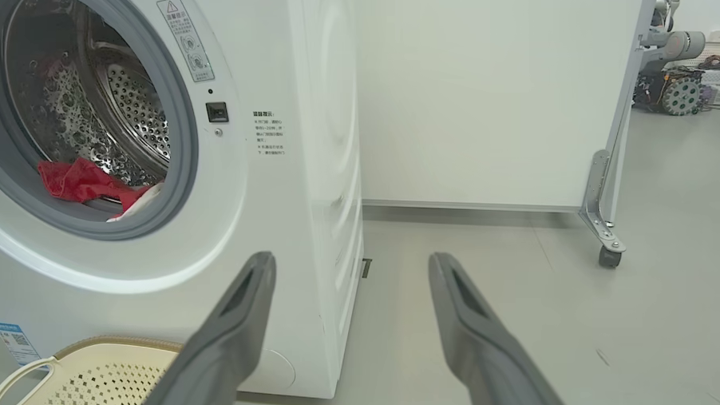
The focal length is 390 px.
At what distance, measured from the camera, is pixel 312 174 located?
1.546 feet

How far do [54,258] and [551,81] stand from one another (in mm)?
1093

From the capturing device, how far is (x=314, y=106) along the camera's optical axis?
18.93 inches

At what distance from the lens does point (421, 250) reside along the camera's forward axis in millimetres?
1087

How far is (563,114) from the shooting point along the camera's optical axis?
103.0cm

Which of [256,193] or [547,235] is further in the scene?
[547,235]

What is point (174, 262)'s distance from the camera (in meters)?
0.536

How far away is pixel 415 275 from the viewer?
3.229ft

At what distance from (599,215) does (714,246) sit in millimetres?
308

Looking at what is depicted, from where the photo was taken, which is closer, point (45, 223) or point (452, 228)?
point (45, 223)

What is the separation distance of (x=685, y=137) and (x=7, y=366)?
2.663 metres

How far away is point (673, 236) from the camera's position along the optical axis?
1113 mm

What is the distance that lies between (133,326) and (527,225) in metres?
1.070

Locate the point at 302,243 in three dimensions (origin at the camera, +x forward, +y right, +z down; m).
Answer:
(0.484, -0.075, 0.050)

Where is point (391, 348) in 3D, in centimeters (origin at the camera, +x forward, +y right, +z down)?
(75.3, 6.0, 29.0)

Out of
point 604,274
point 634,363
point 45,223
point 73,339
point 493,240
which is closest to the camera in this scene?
point 45,223

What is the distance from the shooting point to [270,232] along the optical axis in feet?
1.576

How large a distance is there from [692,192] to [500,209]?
0.754 meters

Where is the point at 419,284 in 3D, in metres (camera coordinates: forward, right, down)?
(0.945, 0.141, 0.199)

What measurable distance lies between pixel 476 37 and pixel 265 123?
736mm

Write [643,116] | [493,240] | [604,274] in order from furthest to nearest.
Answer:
[643,116] → [493,240] → [604,274]

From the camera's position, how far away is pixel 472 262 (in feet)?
3.362
